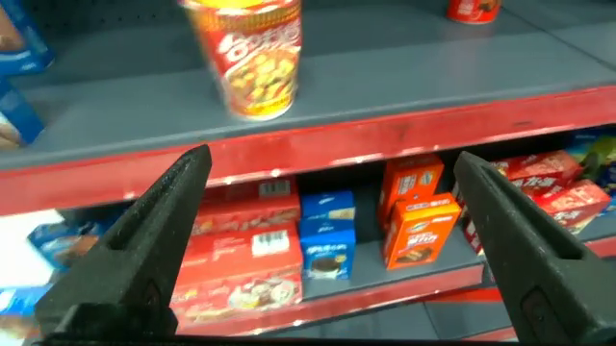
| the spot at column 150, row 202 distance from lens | 0.09 meters |
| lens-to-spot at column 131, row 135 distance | 0.30 meters |
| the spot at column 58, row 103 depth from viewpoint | 0.34 meters |
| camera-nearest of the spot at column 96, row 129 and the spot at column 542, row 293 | The spot at column 542, row 293 |
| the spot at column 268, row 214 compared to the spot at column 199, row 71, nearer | The spot at column 199, row 71 |
